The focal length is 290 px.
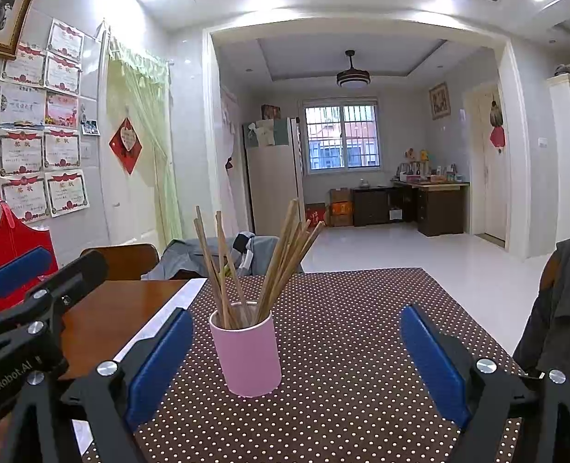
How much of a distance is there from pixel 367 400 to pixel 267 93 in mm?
5164

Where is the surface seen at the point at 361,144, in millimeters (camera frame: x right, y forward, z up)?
(1376, 4880, 1581)

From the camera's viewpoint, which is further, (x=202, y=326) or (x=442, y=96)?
(x=442, y=96)

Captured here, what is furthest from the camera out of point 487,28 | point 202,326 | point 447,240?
point 447,240

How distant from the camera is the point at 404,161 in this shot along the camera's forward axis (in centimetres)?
481.0

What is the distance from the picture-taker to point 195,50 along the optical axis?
210.9 cm

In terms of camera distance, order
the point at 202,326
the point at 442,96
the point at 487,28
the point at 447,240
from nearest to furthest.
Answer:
1. the point at 202,326
2. the point at 487,28
3. the point at 447,240
4. the point at 442,96

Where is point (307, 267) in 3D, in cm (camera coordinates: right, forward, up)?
(23.9, 303.7, -38.2)

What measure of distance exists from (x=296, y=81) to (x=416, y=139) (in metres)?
2.431

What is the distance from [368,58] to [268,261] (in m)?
3.972

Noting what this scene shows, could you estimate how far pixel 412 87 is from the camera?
4434 millimetres

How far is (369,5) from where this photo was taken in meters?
1.918

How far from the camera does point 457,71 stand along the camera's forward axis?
317.3 cm

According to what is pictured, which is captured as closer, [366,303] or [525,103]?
[366,303]

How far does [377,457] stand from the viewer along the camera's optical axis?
0.208 m

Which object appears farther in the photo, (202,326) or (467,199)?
(467,199)

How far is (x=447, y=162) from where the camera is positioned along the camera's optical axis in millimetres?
3960

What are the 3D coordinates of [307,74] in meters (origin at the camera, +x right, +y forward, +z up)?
(0.345, 4.150, 2.558)

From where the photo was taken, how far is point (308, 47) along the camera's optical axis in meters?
3.177

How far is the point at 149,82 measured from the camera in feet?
5.868

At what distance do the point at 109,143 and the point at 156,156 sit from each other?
615 mm

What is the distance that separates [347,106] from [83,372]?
17.309 feet

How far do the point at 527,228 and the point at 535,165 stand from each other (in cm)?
69.3
